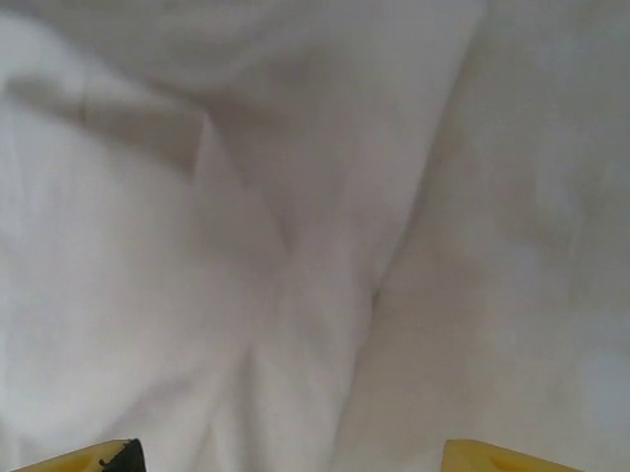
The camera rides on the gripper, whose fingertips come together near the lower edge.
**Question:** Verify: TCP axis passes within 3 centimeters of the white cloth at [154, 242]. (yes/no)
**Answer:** No.

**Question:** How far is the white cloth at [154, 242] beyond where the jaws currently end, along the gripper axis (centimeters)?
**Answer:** I'd say 8.7 centimeters.

